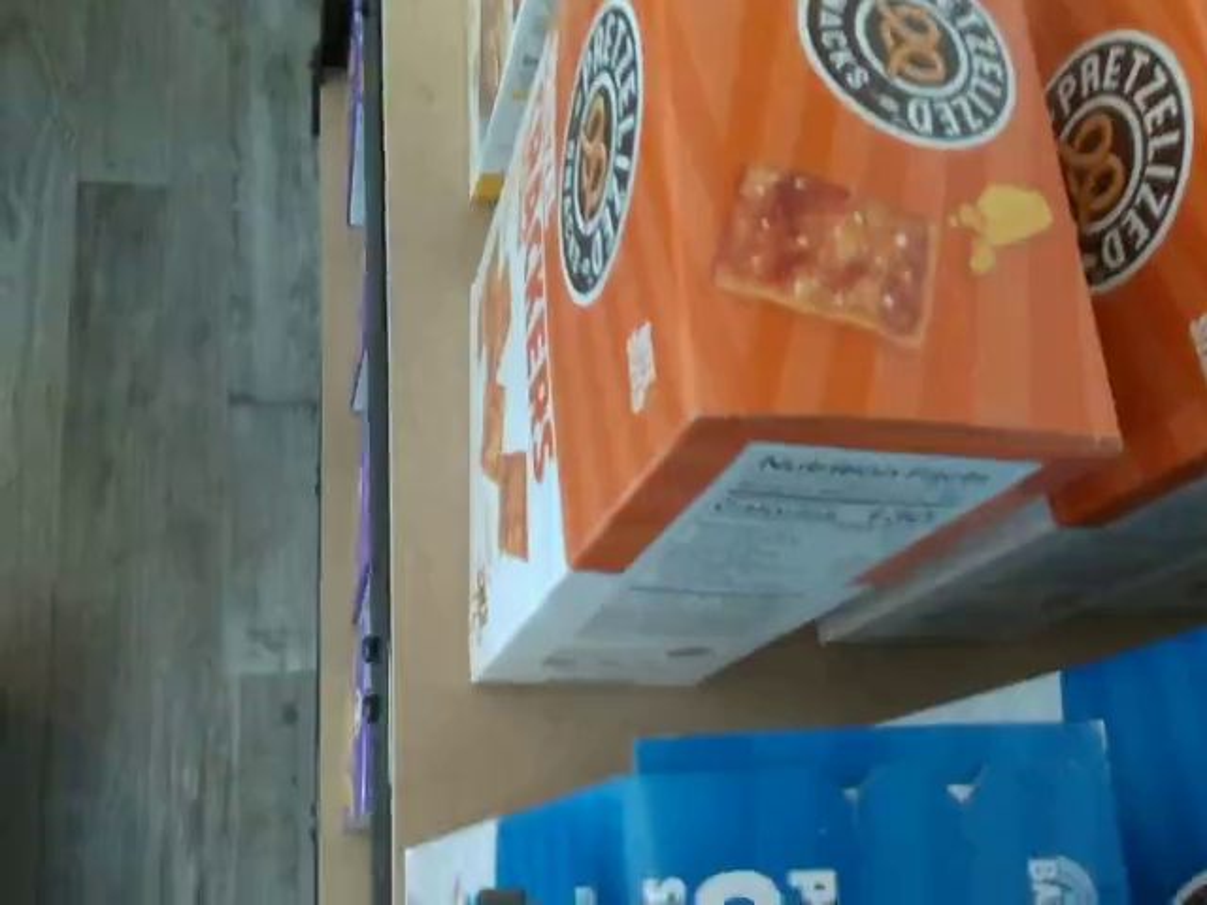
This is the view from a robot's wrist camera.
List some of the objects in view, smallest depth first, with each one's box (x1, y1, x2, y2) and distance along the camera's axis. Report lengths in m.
1. blue snack box: [405, 726, 1128, 905]; 0.138 m
2. orange snack box: [470, 0, 1118, 683]; 0.168 m
3. orange snack box: [824, 0, 1207, 639]; 0.243 m
4. white and yellow box: [468, 0, 558, 202]; 0.342 m

